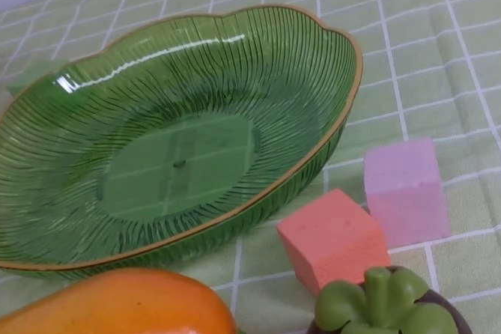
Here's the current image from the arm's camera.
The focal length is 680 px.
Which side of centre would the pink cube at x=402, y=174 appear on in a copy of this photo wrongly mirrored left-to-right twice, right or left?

Right.

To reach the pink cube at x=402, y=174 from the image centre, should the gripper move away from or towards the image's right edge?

Towards.

